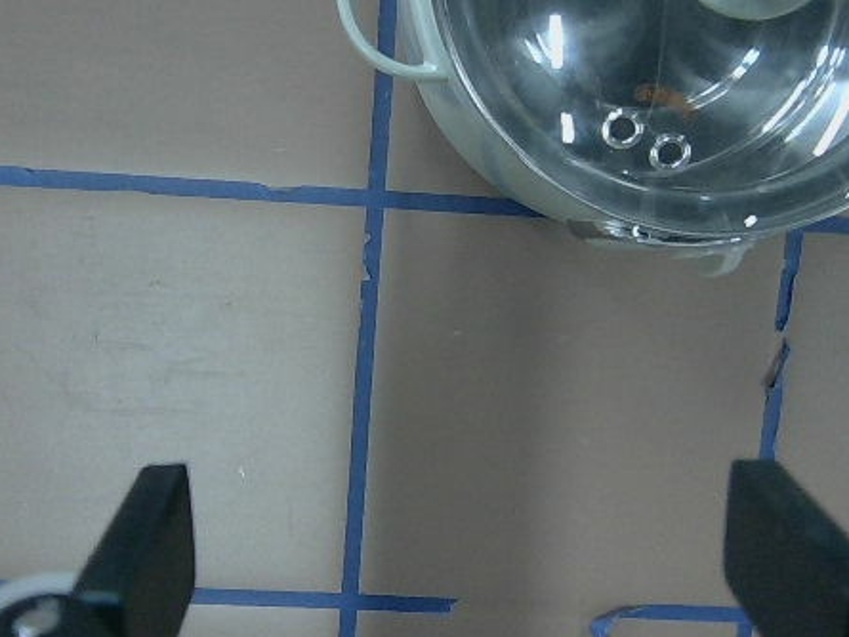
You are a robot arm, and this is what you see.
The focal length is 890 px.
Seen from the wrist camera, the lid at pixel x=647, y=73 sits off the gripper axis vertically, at 7.6 centimeters up.
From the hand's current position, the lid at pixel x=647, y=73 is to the right.
